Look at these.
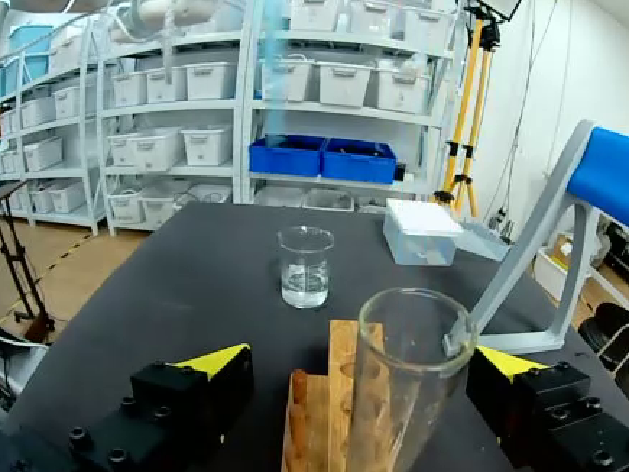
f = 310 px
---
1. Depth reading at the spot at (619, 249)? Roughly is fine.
1804 millimeters.
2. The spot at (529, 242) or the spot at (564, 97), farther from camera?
I think the spot at (564, 97).
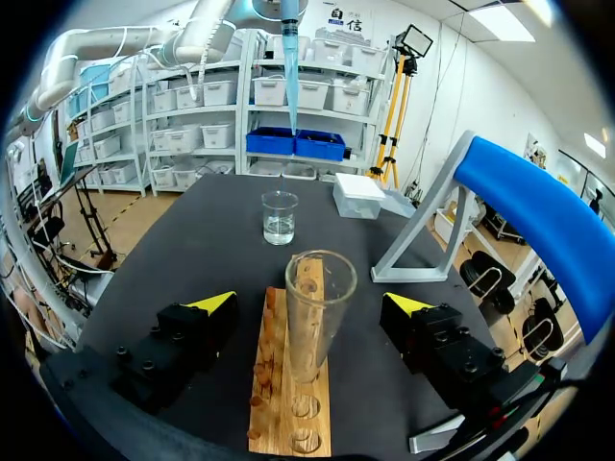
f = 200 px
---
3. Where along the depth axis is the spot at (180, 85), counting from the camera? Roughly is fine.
1572 millimeters or so.
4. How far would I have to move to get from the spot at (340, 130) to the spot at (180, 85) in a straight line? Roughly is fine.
My estimate is 1999 millimeters.
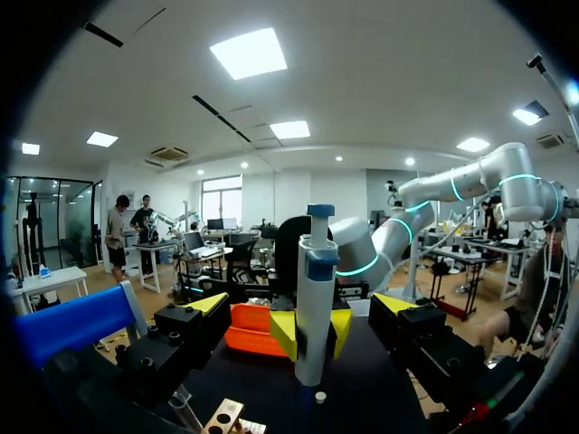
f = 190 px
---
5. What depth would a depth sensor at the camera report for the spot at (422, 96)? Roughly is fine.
1627 millimeters or so.
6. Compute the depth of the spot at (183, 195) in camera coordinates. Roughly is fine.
It's roughly 5344 millimeters from the lens.
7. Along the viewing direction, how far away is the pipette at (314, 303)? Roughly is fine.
Its depth is about 113 millimeters.
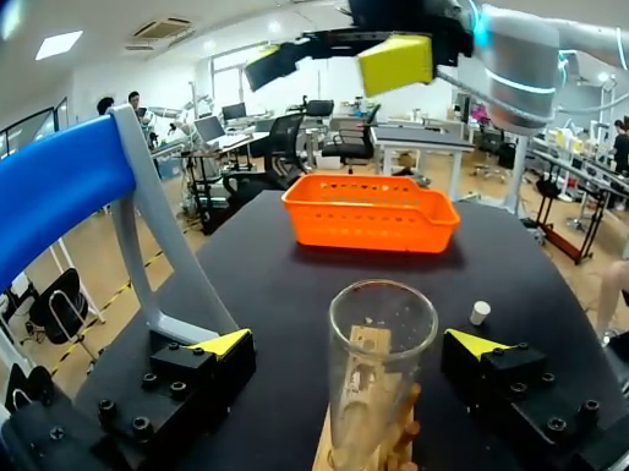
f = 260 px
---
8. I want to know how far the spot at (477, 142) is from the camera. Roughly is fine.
Approximately 3810 millimeters.
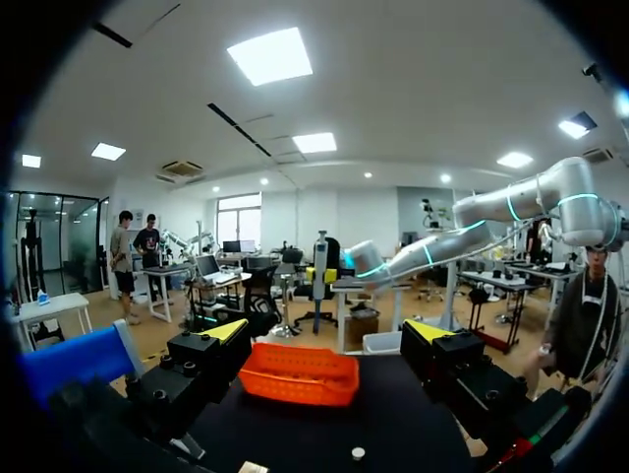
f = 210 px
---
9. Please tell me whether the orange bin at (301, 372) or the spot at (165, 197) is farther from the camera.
The spot at (165, 197) is the farther one.
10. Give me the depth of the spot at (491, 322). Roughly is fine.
About 2148 millimeters from the camera.
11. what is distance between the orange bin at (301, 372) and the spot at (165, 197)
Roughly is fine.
They're about 5445 millimeters apart.
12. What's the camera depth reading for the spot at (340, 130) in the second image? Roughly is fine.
That's 2039 millimeters.
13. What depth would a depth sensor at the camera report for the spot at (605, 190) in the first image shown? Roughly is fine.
150 millimeters from the camera.
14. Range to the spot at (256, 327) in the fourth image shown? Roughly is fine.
Roughly 305 millimeters from the viewpoint.
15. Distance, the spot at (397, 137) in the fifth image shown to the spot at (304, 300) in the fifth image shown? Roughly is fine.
approx 3167 millimeters
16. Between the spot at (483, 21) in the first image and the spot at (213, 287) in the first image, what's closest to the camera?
The spot at (213, 287) in the first image is closer to the camera.
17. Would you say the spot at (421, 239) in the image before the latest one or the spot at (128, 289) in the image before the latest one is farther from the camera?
The spot at (128, 289) in the image before the latest one is more distant.
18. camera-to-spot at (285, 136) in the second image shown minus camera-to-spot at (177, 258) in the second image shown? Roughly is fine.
My estimate is 1593 millimeters.
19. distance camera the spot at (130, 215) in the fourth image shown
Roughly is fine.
Roughly 211 millimeters.
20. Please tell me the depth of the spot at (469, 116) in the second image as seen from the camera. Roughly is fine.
It's about 1801 millimeters away.
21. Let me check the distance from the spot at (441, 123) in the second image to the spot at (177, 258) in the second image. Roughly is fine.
~2798 millimeters
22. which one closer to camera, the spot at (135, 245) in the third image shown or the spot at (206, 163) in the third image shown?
The nearer one is the spot at (135, 245) in the third image shown.
